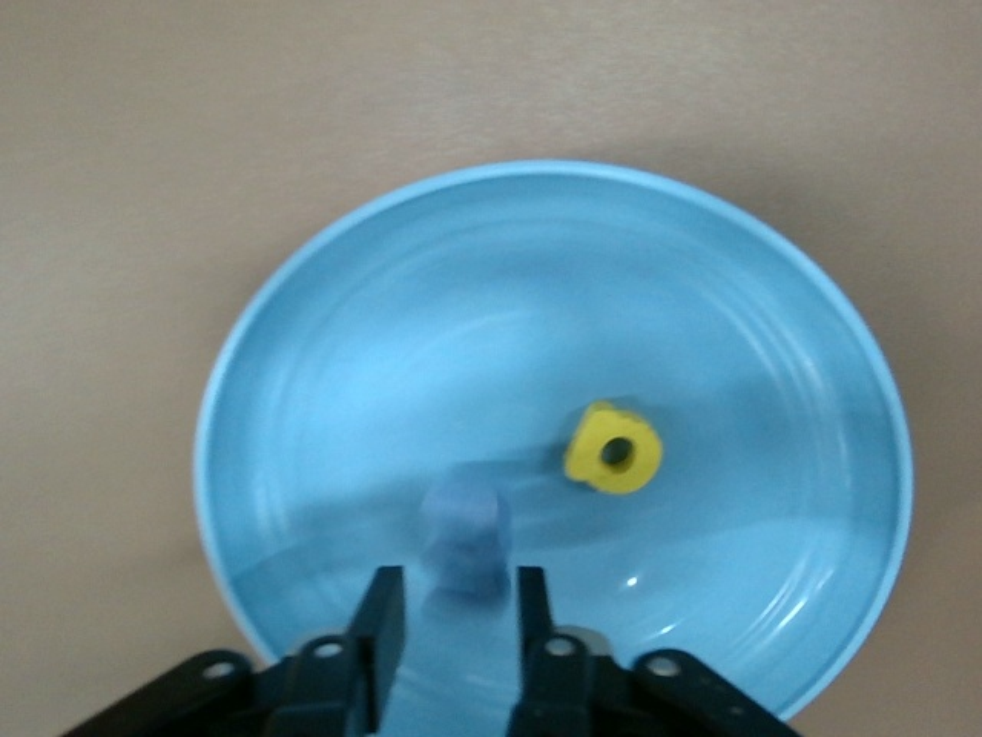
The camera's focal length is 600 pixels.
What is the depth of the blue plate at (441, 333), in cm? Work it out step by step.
Physical span: about 18.9 cm
Edges: (194, 469), (905, 422)
Apparent span = sqrt((905 - 194)^2 + (469 - 422)^2) = 713 px
Distance from the camera = focal length * physical span / apparent span = 600 * 18.9 / 713 = 15.9 cm
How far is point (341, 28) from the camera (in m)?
0.153
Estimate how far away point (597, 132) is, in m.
0.157
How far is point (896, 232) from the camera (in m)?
0.159
